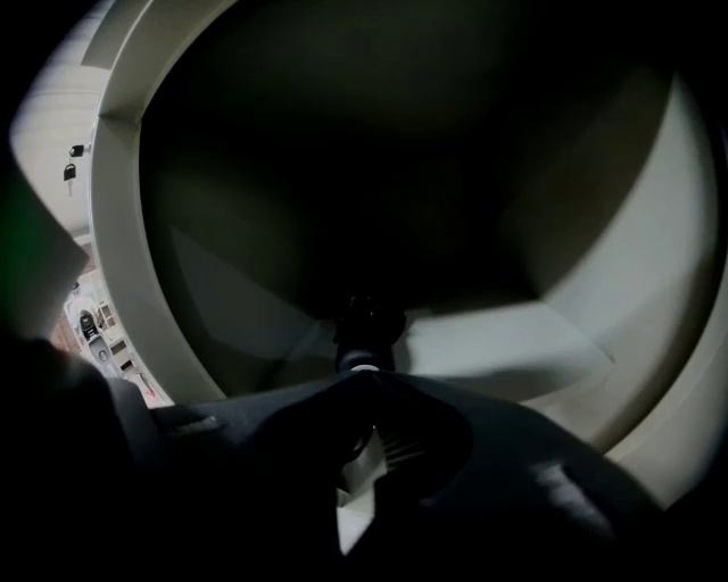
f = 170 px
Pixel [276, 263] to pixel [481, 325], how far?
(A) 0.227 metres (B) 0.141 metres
A
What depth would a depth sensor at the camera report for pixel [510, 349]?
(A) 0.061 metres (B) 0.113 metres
B
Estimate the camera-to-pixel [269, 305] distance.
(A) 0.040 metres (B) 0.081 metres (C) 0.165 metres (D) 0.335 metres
C
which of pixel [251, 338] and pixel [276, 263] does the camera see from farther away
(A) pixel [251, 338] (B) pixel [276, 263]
B
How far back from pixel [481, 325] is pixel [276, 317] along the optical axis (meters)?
0.025 metres
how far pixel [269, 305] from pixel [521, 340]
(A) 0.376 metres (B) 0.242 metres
B
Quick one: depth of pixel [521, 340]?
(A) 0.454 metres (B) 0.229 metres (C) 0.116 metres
C
